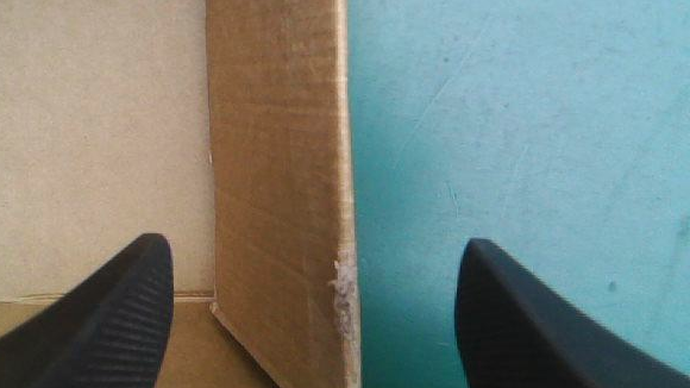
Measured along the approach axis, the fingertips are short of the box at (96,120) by 14 cm.
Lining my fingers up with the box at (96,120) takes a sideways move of 9 cm left.
